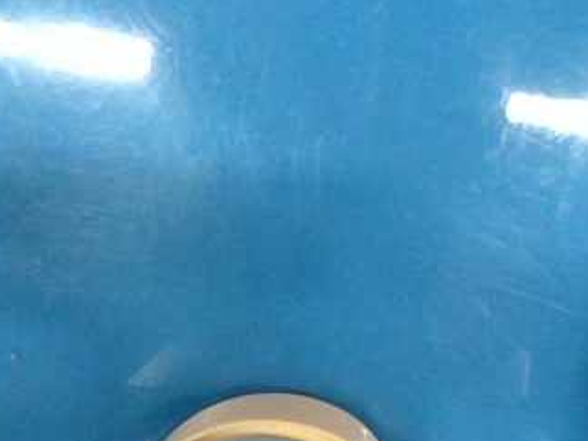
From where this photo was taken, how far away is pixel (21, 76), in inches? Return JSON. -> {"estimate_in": 6.3}
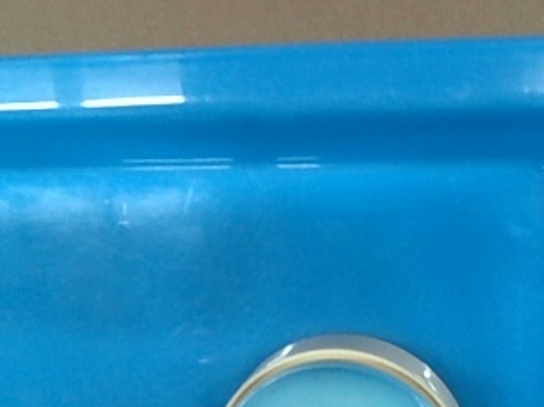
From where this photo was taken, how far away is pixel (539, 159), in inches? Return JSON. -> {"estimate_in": 5.7}
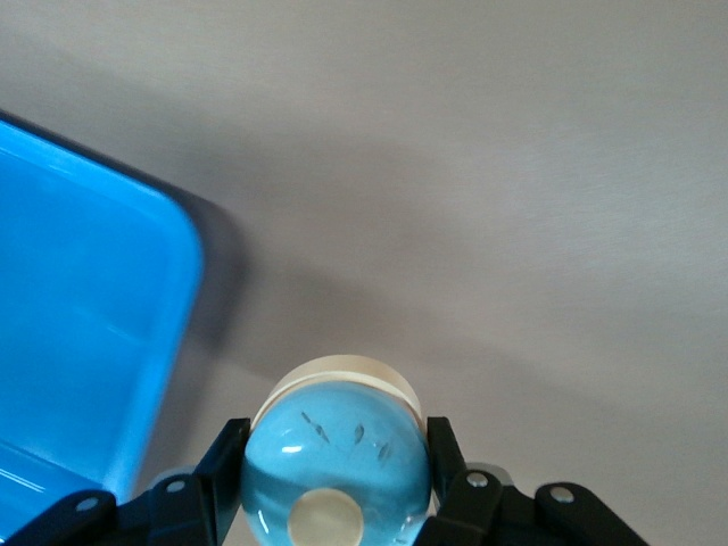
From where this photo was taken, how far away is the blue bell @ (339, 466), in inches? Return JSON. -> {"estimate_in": 4.5}
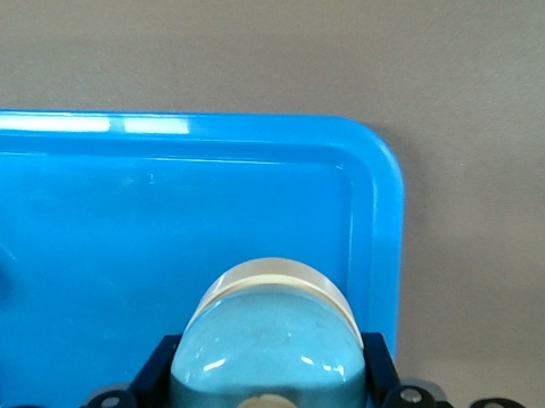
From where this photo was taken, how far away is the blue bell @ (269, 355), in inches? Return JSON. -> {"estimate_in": 4.6}
